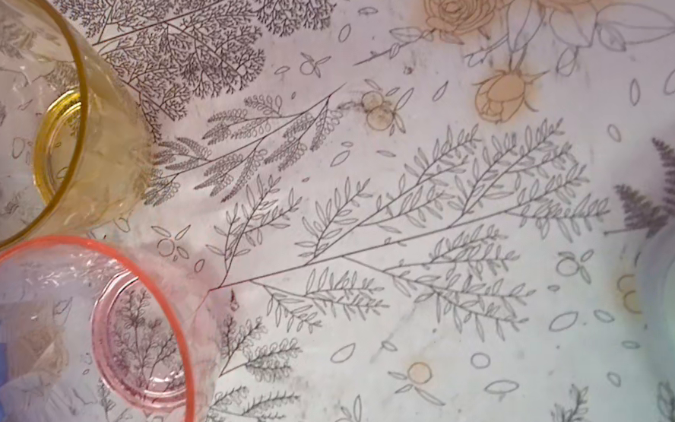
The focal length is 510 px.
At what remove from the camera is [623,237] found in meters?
0.23

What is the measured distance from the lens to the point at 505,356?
225mm

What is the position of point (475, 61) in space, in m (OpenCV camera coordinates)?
(0.050, -0.055, 0.230)

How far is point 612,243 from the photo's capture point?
8.95 inches

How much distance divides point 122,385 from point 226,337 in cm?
5.4

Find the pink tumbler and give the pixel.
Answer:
(76, 387)

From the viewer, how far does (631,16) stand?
0.23 m

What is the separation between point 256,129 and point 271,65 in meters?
0.03

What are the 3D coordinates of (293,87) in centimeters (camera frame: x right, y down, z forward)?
(-2.1, -5.0, 22.9)

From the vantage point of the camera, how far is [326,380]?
0.733 ft

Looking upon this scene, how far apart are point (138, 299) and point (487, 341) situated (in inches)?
5.74

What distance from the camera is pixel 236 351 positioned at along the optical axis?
8.80 inches

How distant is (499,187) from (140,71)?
161mm

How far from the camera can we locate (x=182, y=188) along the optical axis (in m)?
0.23

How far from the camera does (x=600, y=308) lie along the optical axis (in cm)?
22.6
